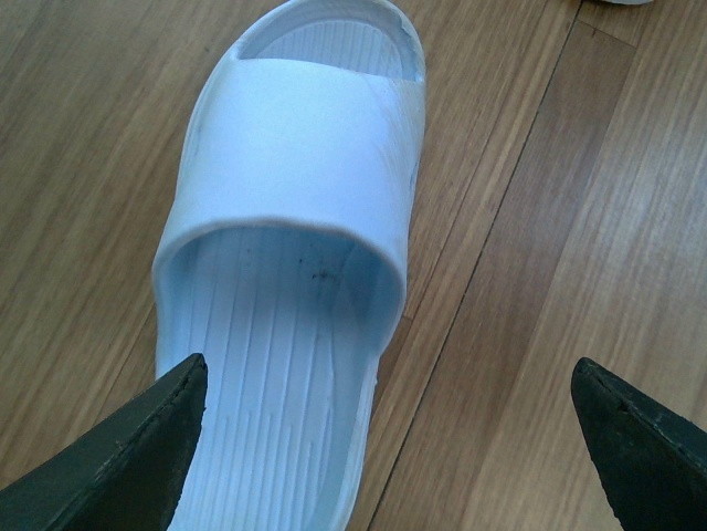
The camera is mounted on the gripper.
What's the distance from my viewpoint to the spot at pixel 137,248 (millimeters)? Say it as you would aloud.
One hundred eighty-six millimetres

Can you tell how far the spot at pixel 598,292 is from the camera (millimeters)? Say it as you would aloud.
Two hundred six millimetres

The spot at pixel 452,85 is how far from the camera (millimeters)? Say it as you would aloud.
Two hundred eleven millimetres

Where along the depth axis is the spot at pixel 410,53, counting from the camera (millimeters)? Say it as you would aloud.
One hundred eighty-eight millimetres

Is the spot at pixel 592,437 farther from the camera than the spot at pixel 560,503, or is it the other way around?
The spot at pixel 560,503

